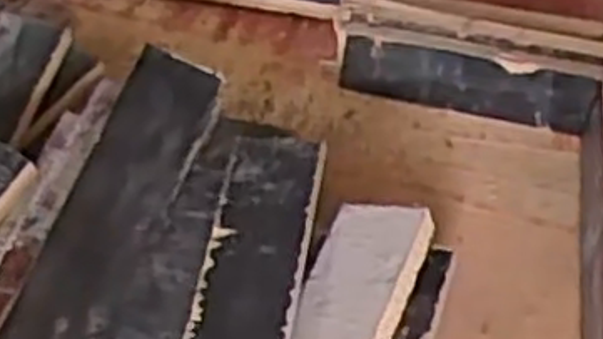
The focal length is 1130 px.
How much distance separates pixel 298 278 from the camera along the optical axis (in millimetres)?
534

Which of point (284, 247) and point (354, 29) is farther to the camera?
point (354, 29)

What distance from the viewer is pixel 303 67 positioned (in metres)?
0.720

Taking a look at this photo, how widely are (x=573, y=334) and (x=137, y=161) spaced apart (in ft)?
0.772

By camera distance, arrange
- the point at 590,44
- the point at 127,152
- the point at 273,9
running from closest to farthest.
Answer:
the point at 127,152, the point at 590,44, the point at 273,9

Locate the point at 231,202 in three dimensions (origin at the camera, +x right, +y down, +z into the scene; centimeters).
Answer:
(-3.5, 1.7, 57.0)

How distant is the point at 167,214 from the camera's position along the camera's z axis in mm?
581

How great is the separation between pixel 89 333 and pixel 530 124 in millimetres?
293

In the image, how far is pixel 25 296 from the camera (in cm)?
50.7

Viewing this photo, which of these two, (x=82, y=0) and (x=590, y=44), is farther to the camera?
(x=82, y=0)

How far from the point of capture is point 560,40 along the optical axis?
65.1 cm

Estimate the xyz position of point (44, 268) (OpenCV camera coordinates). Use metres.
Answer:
(-0.117, 0.045, 0.517)

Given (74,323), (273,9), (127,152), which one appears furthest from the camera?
(273,9)

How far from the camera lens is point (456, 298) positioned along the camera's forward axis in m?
0.581

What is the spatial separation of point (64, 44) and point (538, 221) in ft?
0.965

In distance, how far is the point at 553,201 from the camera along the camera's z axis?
2.063 feet

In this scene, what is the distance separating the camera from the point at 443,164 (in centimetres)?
65.4

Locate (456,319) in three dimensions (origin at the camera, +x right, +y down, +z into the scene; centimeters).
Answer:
(7.9, 7.6, 57.1)

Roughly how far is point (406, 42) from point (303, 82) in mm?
77

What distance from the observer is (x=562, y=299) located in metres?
0.580

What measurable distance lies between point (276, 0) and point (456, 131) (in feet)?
0.523

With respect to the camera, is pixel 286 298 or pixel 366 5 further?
pixel 366 5

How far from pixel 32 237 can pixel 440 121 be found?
25.4 centimetres
